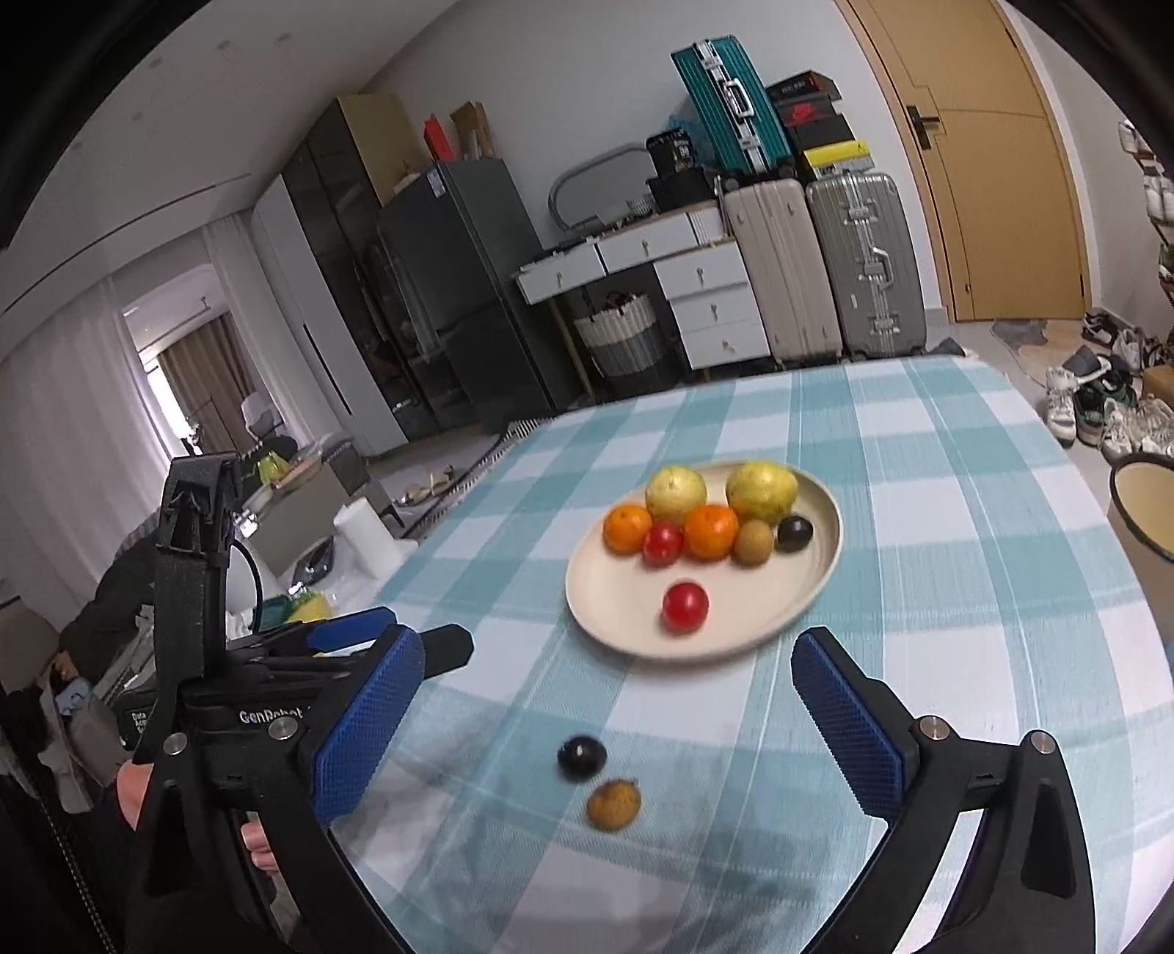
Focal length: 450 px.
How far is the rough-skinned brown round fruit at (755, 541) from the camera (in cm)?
29.7
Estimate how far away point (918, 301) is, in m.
1.203
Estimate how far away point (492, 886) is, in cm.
16.6
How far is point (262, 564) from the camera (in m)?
0.734
